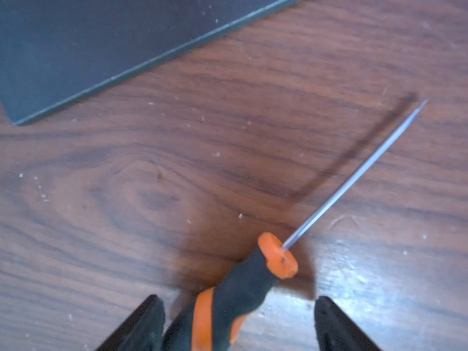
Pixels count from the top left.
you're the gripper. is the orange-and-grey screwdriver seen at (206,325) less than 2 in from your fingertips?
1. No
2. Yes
2. Yes
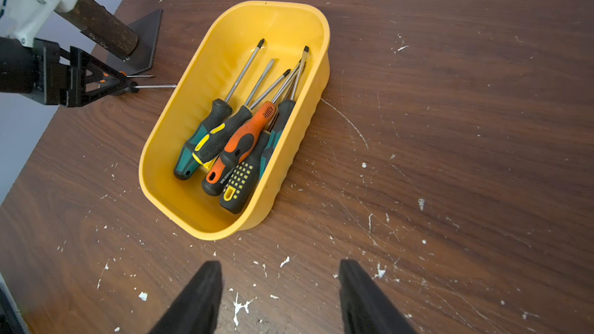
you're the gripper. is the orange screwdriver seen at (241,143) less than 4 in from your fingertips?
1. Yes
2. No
2. No
